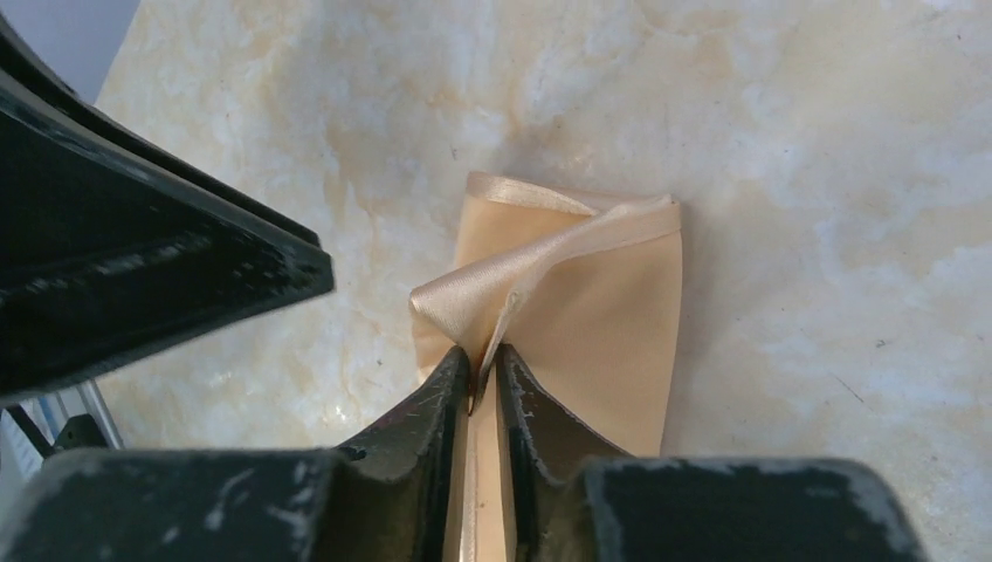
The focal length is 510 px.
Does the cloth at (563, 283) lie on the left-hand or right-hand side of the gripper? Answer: Easy: right.
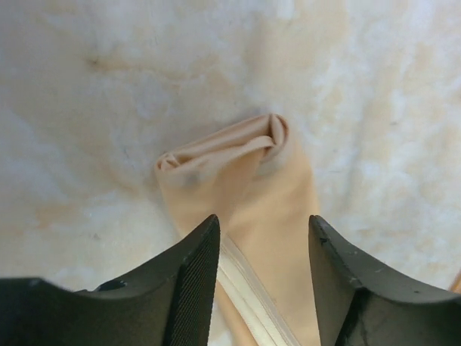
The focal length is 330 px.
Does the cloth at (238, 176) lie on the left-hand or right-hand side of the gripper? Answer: Easy: left.
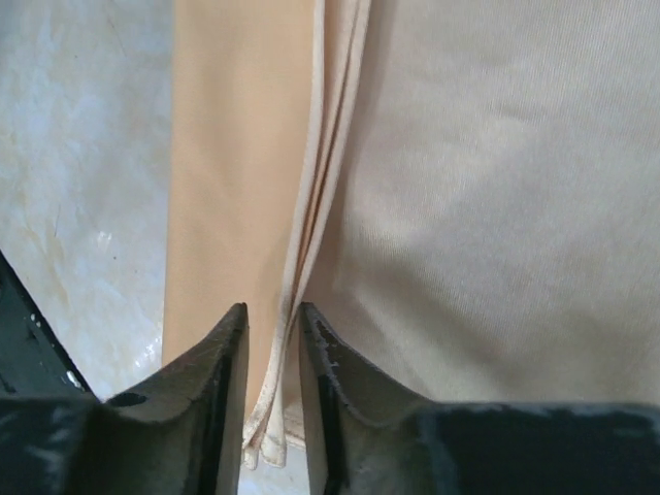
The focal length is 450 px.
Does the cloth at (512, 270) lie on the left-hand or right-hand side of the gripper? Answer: Easy: right.
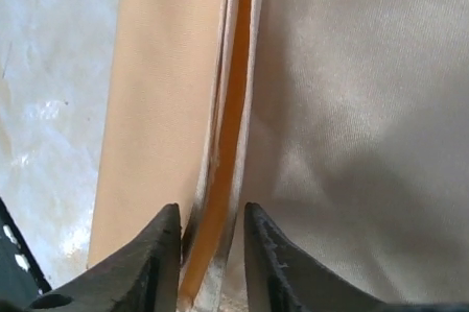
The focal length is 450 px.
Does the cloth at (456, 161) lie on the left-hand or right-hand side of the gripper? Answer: Easy: right.
